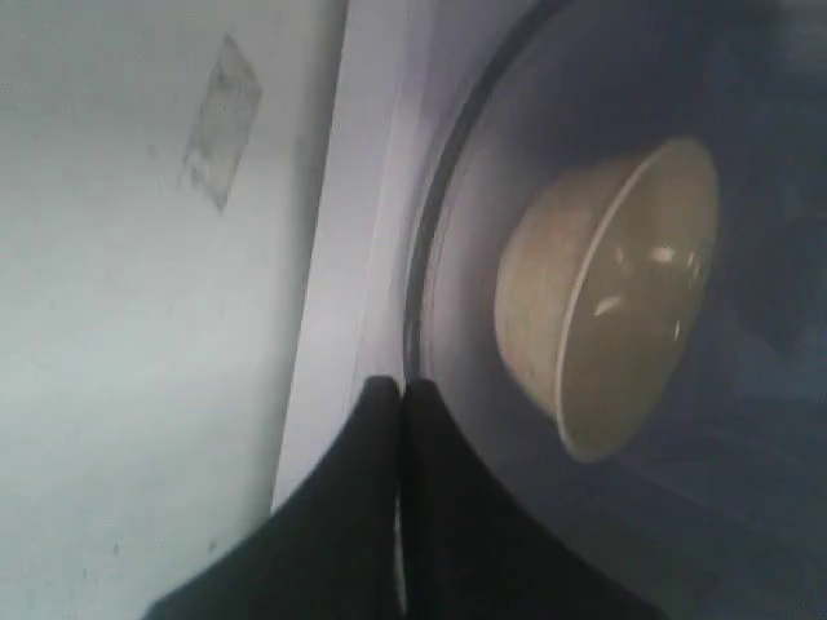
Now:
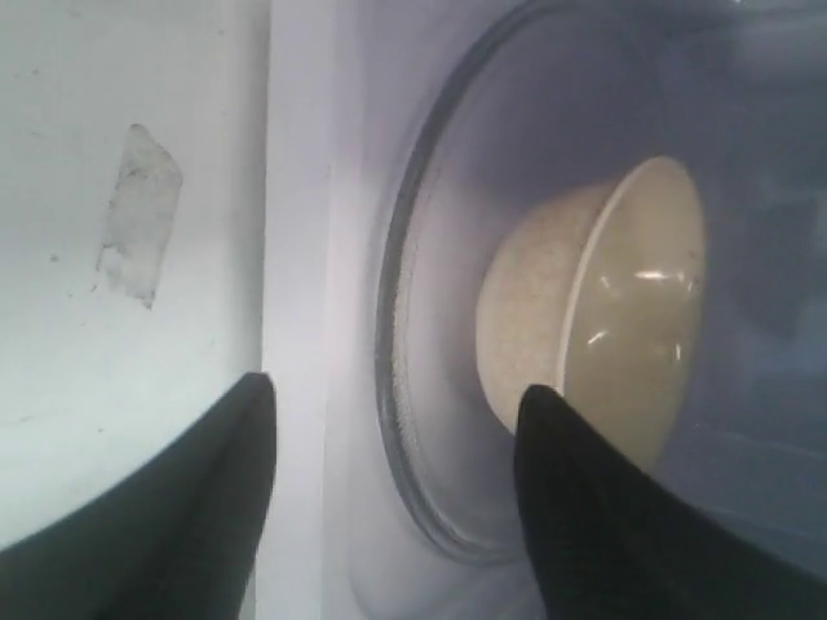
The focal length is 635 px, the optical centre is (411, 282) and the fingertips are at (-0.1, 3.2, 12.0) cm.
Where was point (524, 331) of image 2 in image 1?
[540, 282]
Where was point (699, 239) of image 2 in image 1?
[713, 225]
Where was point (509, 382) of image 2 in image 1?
[520, 330]
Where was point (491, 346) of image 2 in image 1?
[509, 293]
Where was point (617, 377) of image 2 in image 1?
[616, 345]
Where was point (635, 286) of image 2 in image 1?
[646, 262]
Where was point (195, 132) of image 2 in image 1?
[277, 53]
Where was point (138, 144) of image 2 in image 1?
[228, 56]
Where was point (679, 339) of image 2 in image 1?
[679, 318]
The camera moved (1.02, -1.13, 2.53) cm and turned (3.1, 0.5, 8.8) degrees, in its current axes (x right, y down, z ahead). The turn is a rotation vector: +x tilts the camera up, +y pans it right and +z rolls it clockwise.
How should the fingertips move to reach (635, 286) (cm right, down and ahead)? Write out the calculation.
Match in image 1: (646, 262)
Lens distortion: small
Corrected for the turn = (646, 262) rotated by (-3.1, -0.5, -8.8) degrees = (636, 261)
Parallax in y = 261 - 286 = -25 px
Pixels from centre = 261 - 282 = -21 px
Depth = (focal length · move down - pixels from centre · move ahead) / parallax = (635 · (-1.13) - (-21) · 2.53) / (-25) = (-717.55 - (-53.13)) / (-25) = -664.42 / (-25) = 26.6 cm
Right of the camera = (x - centre x) · depth / focal length = (635 - 411) · 26.6 / 635 = 9.4 cm
Down from the camera = (y - centre y) · depth / focal length = (286 - 282) · 26.6 / 635 = 0.2 cm
Offset = (right, down, depth) - fingertips = (9.4, 0.2, 26.6) - (-0.1, 3.2, 12.0) = (9.5, -3.0, 14.6) cm
Would closing now pinch that exact spot? no
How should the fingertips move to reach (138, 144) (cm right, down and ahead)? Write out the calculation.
Match in image 1: (228, 56)
Lens distortion: small
Corrected for the turn = (228, 56) rotated by (-3.1, -0.5, -8.8) degrees = (196, 124)
Parallax in x = 196 - 138 = 58 px
Pixels from centre = 196 - 411 = -215 px
Depth = (focal length · move right - pixels from centre · move ahead) / parallax = (635 · 1.02 - (-215) · 2.53) / 58 = (647.7 - (-543.95)) / 58 = 1191.65 / 58 = 20.5 cm
Right of the camera = (x - centre x) · depth / focal length = (138 - 411) · 20.5 / 635 = -8.8 cm
Down from the camera = (y - centre y) · depth / focal length = (144 - 282) · 20.5 / 635 = -4.5 cm
Offset = (right, down, depth) - fingertips = (-8.8, -4.5, 20.5) - (-0.1, 3.2, 12.0) = (-8.7, -7.7, 8.5) cm
Would closing now pinch that exact spot? no
